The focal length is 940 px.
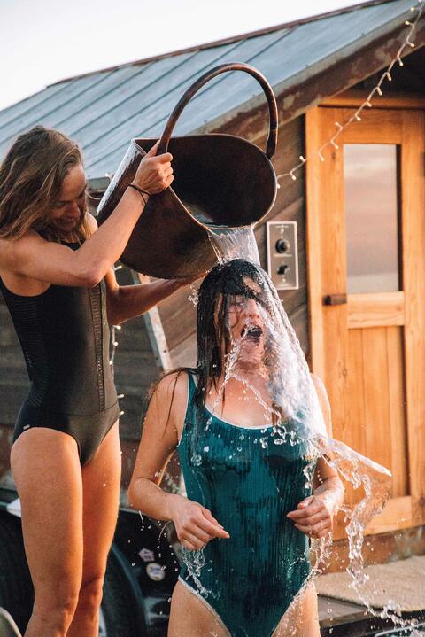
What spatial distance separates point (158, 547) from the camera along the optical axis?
158 inches

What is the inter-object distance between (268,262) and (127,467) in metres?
1.24

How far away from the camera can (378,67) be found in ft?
15.0

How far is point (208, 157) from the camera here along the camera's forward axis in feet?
9.66

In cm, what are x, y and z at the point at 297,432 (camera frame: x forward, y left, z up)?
(230, -21, -28)

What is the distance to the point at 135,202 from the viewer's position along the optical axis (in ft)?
8.51

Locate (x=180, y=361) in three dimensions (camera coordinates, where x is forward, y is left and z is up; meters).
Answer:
(4.21, 0.14, -0.19)

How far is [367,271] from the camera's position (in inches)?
208

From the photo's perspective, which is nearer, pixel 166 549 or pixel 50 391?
pixel 50 391

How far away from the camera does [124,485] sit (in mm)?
4313

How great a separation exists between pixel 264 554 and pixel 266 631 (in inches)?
7.5

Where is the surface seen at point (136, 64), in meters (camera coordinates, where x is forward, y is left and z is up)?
(6.79, 0.55, 1.83)

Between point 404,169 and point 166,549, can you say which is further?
point 404,169

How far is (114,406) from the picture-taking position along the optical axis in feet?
10.2

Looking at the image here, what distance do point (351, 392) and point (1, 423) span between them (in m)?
1.91

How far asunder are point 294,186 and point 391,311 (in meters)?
0.95

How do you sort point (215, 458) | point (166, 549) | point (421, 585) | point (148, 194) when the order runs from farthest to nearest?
point (421, 585) → point (166, 549) → point (148, 194) → point (215, 458)

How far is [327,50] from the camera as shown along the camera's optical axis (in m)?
4.45

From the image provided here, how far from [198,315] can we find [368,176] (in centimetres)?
304

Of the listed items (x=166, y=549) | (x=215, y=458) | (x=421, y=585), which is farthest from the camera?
(x=421, y=585)

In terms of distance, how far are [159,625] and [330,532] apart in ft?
6.31

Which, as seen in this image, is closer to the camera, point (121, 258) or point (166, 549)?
point (121, 258)

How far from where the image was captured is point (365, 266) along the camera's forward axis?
5273mm
